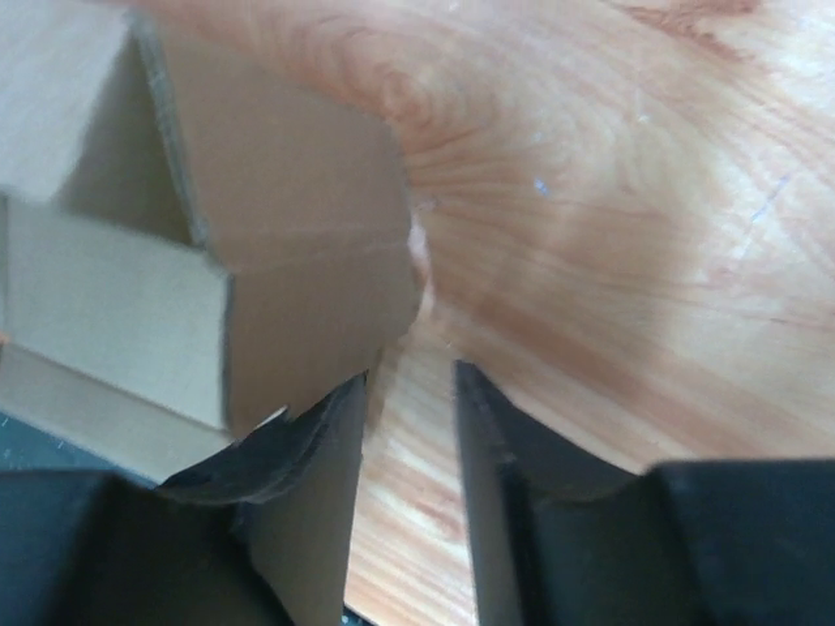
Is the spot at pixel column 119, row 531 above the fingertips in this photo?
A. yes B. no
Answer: B
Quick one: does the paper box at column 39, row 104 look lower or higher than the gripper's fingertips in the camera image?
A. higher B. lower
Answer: A
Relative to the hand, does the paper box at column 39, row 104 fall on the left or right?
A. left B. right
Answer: A
